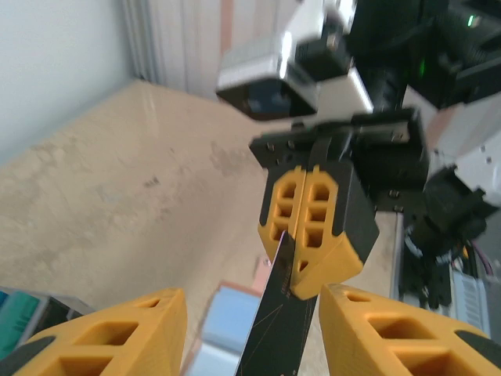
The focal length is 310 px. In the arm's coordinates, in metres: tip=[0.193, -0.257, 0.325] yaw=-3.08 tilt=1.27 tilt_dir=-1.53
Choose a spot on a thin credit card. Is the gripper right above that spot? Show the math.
Thin credit card: at (275, 344)
Spot straight below the gripper: (241, 354)
Gap right in the image ≈ 0.017 m
Gap up in the image ≈ 0.008 m
Image right, in the arm's axes = (cos(yaw), sin(yaw)) = (cos(-3.08), sin(-3.08)) = (-0.998, -0.062)
Image up, in the arm's axes = (-sin(yaw), cos(yaw)) = (0.062, -0.998)
Move = gap right × image right + gap up × image up = 0.017 × (-0.998, -0.062) + 0.008 × (0.062, -0.998) = (-0.016, -0.009) m
Goal = tip + move = (0.193, -0.257) + (-0.016, -0.009) = (0.177, -0.266) m
Distance to move = √((-0.016)² + (-0.009)²) = 0.018 m
Lined up (within 0.02 m)? 0.018 < 0.02, so yes
